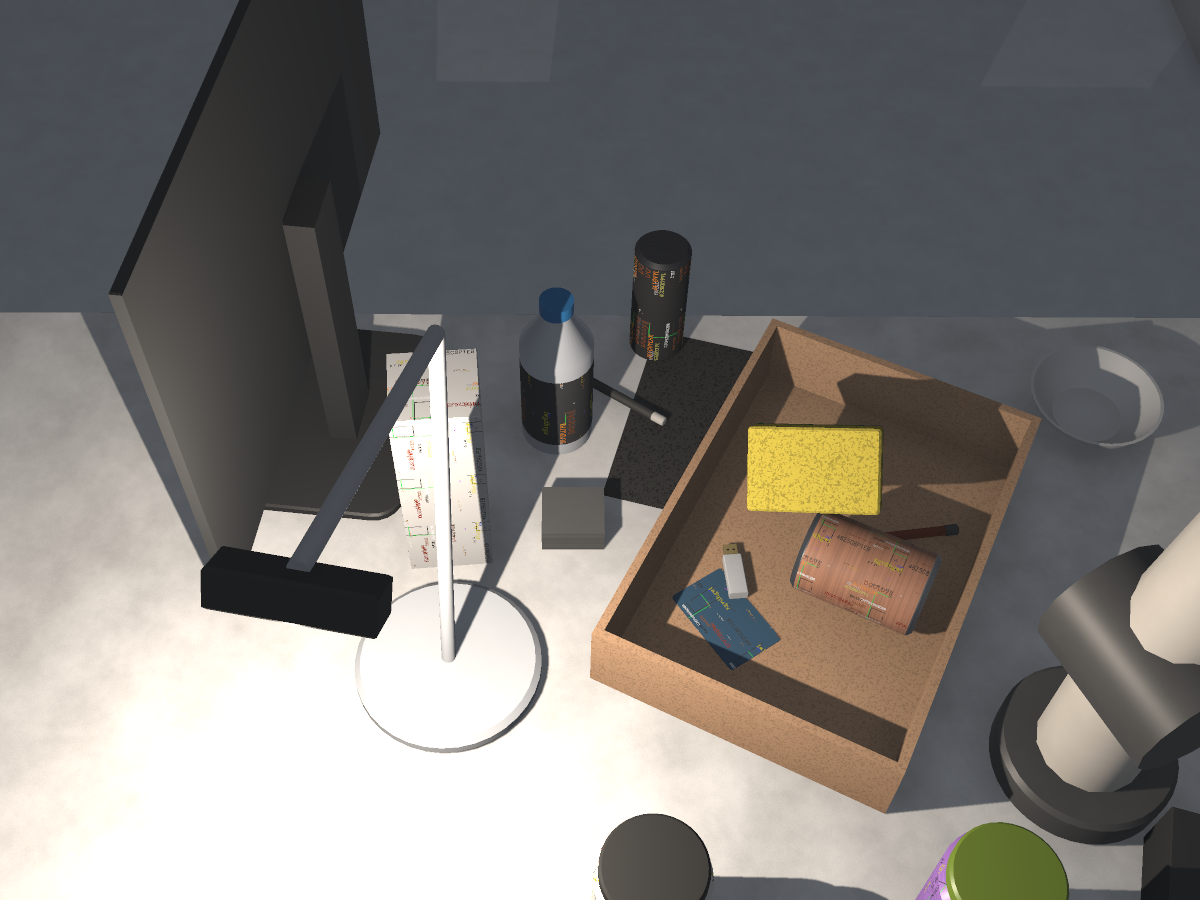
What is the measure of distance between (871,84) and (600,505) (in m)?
1.892

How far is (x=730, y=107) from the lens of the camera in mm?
2762

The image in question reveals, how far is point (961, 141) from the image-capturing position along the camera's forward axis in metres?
2.714

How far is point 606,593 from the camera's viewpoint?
117.8 cm

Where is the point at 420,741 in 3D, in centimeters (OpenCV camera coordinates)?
(-14.3, 23.2, 107.5)

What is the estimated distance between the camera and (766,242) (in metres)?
2.529

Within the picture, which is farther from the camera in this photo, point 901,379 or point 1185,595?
point 901,379

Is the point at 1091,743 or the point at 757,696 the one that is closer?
the point at 1091,743

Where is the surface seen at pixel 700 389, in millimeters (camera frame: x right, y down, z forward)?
(98, -59, 1318)

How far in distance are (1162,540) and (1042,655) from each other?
17.8cm

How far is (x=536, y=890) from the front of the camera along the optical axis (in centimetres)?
102.1

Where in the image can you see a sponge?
(815, 468)

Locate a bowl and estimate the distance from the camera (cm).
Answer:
(1096,396), 132.0 cm

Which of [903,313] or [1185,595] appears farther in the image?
[903,313]

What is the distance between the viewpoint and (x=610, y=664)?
109.3cm

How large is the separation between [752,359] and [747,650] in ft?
0.895

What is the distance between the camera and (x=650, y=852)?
2.972 ft

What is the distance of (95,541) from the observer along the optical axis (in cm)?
119.9

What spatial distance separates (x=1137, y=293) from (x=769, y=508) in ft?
5.293
